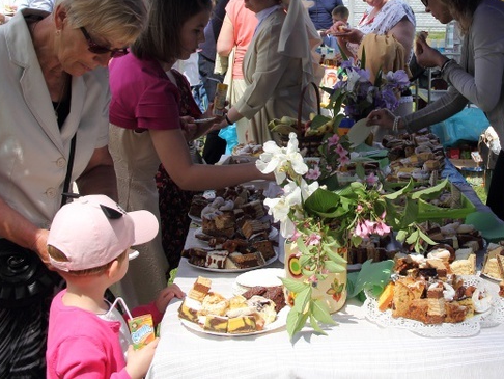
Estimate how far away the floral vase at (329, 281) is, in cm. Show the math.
Endpoints: (290, 241), (290, 306)
Real size: about 15.3 cm
Apparent size = 306 - 241 = 65 px
Focal length: about 710 px
Depth = focal length * real size / apparent size = 710 * 15.3 / 65 = 167.1 cm
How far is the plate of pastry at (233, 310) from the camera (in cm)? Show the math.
Endpoints: (180, 304), (287, 317)
Real size: about 24.5 cm
Apparent size = sqrt((287 - 180)^2 + (317 - 304)^2) = 108 px
Depth = focal length * real size / apparent size = 710 * 24.5 / 108 = 161.1 cm
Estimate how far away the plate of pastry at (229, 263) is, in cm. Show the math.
Endpoints: (189, 248), (277, 257)
Real size: about 25.1 cm
Apparent size = sqrt((277 - 189)^2 + (257 - 248)^2) = 88 px
Depth = focal length * real size / apparent size = 710 * 25.1 / 88 = 202.5 cm
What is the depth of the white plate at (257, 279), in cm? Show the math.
Endpoints: (235, 279), (284, 276)
Real size: about 13.1 cm
Apparent size = sqrt((284 - 235)^2 + (279 - 276)^2) = 49 px
Depth = focal length * real size / apparent size = 710 * 13.1 / 49 = 189.8 cm
